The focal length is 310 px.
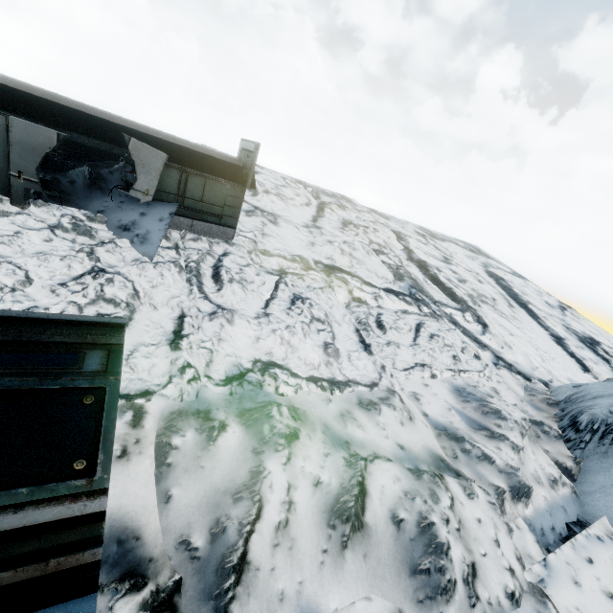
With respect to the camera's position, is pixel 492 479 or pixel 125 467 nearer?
pixel 125 467

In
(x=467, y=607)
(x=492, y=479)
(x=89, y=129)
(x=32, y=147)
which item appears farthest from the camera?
(x=89, y=129)

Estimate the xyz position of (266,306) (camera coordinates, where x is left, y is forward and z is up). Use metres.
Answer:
(1.41, 10.90, 0.02)

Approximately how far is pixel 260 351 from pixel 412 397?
5.17m

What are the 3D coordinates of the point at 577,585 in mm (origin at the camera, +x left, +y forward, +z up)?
(-5711, 6469, -5893)

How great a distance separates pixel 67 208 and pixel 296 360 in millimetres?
9731

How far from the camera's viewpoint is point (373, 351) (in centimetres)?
1106

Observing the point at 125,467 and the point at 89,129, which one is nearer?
the point at 125,467

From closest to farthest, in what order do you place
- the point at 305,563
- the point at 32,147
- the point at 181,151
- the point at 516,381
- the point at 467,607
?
the point at 305,563
the point at 467,607
the point at 32,147
the point at 181,151
the point at 516,381

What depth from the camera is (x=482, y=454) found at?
8.42 meters

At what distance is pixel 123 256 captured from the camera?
31.9 feet

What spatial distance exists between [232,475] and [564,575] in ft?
24.6

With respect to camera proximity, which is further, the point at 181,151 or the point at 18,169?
the point at 181,151

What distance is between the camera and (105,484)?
218cm

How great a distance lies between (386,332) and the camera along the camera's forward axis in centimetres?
1273

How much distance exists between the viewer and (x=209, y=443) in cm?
575

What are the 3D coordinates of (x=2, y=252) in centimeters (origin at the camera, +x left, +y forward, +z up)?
(783, 789, 139)

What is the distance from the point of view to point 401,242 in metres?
26.8

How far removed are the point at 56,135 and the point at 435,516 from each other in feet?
45.4

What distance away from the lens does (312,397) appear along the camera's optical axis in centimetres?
820

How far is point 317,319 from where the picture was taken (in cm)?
1131

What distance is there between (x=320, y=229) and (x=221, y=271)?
35.1ft

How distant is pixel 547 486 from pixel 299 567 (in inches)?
330
